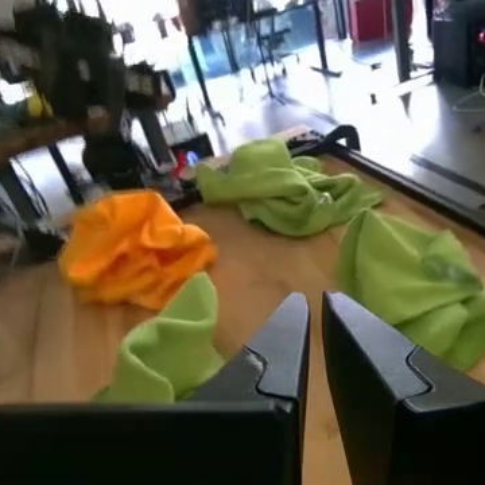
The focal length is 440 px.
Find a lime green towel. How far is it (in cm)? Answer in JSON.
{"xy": [169, 359], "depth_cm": 35.7}
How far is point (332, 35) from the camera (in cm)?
449.5
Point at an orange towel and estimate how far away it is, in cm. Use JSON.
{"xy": [132, 255], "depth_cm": 56.4}
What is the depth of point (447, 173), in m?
2.431
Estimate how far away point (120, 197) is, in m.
0.588
